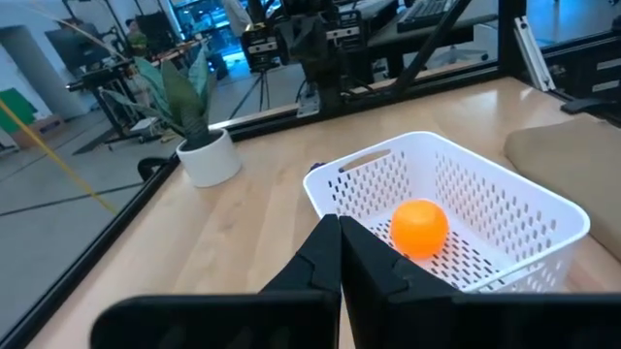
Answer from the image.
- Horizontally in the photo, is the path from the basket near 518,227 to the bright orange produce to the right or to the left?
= left
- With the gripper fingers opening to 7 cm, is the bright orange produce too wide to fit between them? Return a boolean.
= false
